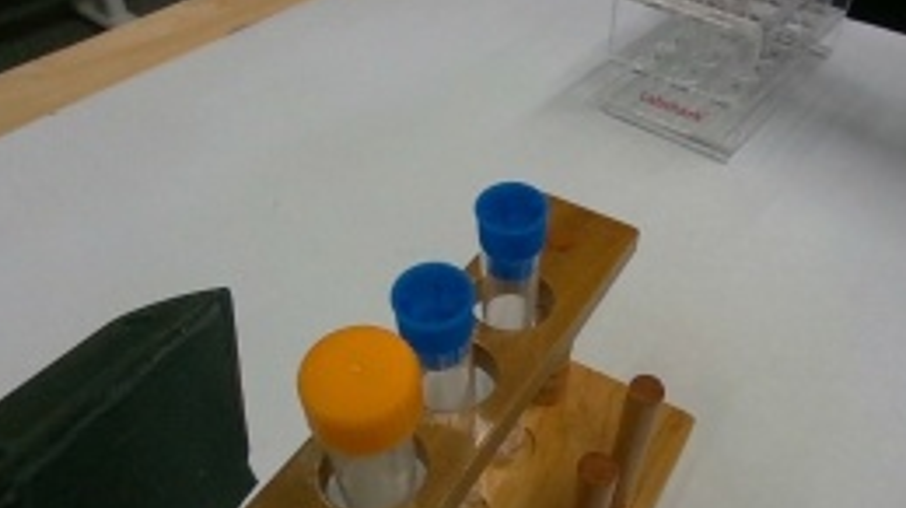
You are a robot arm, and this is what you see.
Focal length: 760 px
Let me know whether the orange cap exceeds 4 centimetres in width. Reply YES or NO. NO
